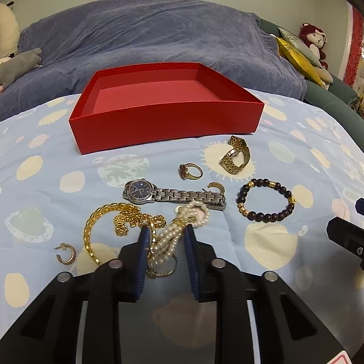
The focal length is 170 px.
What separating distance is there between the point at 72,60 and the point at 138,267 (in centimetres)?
112.9

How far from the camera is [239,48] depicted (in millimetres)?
886

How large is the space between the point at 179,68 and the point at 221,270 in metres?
0.41

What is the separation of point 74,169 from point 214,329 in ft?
0.65

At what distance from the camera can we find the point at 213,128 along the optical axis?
0.21 m

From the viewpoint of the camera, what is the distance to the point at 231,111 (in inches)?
7.74

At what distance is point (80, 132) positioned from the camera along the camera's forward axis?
159 mm

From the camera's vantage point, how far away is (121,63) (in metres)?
0.61

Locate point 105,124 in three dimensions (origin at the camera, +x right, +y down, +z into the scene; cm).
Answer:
(-7.9, -6.1, 16.2)

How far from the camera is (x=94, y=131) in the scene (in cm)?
16.4

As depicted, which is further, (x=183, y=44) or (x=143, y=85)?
(x=183, y=44)

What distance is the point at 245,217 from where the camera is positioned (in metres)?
0.15

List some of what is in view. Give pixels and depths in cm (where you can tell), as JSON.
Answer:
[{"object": "gold chain bracelet", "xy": [121, 219]}, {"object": "silver watch", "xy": [167, 192], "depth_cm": 15.4}, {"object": "pearl bracelet", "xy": [167, 240]}, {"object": "gold watch", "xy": [236, 160]}, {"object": "dark bead bracelet", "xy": [265, 200]}, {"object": "blue cover", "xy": [153, 36]}]

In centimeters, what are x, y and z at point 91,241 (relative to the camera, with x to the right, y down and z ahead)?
(-7.1, 4.7, 11.8)

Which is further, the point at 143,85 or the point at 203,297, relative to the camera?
the point at 143,85

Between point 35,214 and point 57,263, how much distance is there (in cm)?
6.0

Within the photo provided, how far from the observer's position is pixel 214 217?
144 millimetres
